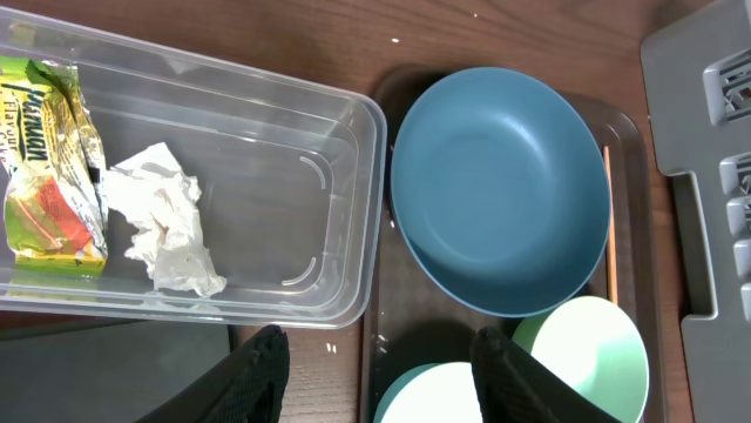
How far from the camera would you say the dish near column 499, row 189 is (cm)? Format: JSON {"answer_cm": 35.3}
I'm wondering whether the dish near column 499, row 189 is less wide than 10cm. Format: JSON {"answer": false}
